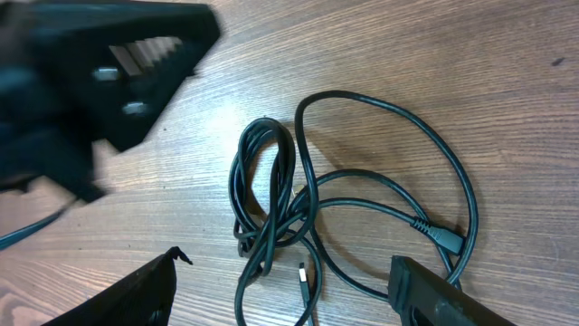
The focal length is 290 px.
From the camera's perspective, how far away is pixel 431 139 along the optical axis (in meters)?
0.222

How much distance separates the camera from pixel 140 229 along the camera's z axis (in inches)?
15.36

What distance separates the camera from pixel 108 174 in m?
0.436

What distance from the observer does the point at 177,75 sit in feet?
0.498

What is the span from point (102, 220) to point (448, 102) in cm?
47.2

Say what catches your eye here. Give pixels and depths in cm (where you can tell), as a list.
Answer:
- silver-tipped plug [303, 273]: 26.2 cm
- knot [272, 204]
- black plug [443, 237]: 20.8 cm

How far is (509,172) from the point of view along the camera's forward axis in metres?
0.197

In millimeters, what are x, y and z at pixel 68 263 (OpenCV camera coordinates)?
(-362, 167, 482)

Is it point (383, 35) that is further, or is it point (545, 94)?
point (383, 35)

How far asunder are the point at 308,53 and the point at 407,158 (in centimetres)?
13.3

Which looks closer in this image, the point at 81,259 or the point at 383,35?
the point at 383,35

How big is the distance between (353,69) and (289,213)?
137mm

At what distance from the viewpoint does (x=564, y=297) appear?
0.594 feet

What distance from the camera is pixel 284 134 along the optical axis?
0.263 metres

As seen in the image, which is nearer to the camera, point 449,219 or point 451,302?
point 451,302

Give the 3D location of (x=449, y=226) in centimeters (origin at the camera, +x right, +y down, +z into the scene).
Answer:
(11.9, 4.7, 21.4)

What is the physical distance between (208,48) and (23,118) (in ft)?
0.281

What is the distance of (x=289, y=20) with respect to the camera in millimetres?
290
